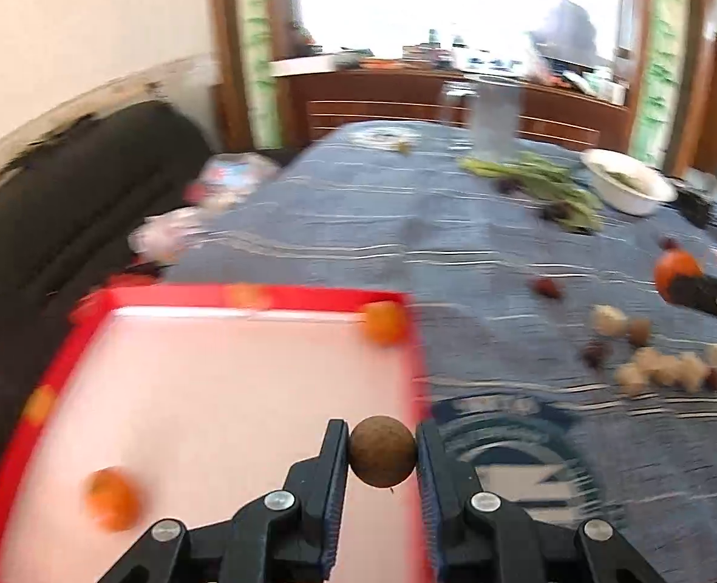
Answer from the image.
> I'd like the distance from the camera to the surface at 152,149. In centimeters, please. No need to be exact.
Estimated at 97 cm.
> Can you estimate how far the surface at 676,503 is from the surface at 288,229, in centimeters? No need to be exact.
The distance is about 43 cm.
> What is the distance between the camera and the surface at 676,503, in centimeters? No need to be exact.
The camera is 14 cm from the surface at 676,503.
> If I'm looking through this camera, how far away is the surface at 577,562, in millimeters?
I'd estimate 51 mm.
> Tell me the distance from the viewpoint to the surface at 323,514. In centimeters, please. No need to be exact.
The camera is 7 cm from the surface at 323,514.
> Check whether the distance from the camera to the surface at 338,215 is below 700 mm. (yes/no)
yes
